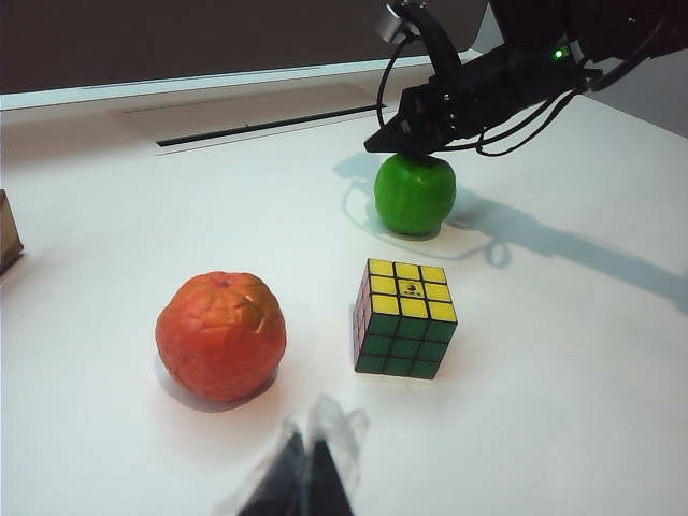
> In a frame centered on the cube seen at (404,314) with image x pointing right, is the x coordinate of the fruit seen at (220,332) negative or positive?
negative
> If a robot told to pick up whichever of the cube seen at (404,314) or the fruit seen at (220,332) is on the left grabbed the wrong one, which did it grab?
the cube
